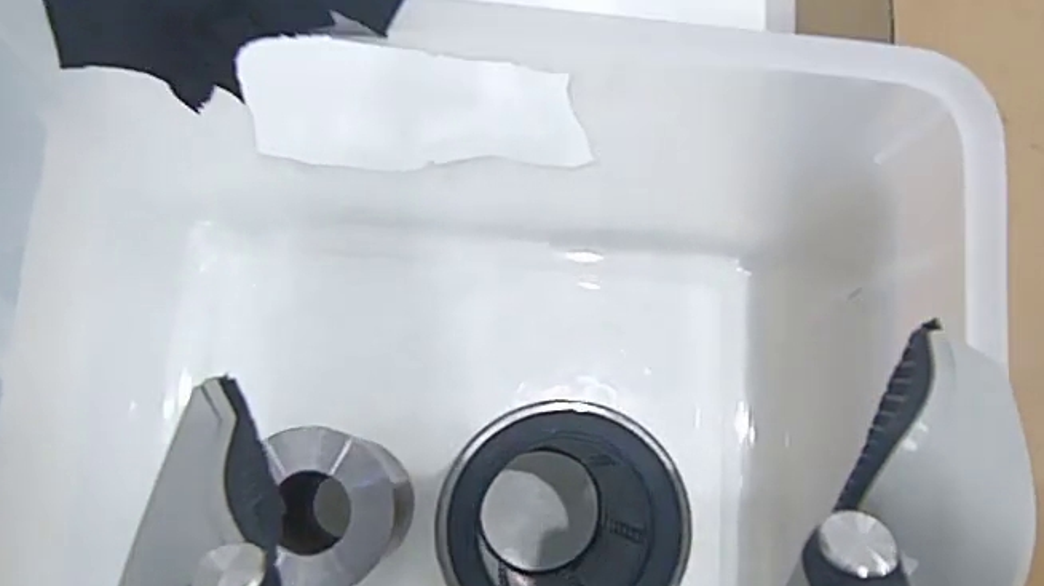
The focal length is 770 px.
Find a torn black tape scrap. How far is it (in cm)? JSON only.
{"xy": [171, 15], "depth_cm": 13.3}
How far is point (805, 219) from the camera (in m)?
0.204
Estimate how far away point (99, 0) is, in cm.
12.9
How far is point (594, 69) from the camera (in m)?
0.143
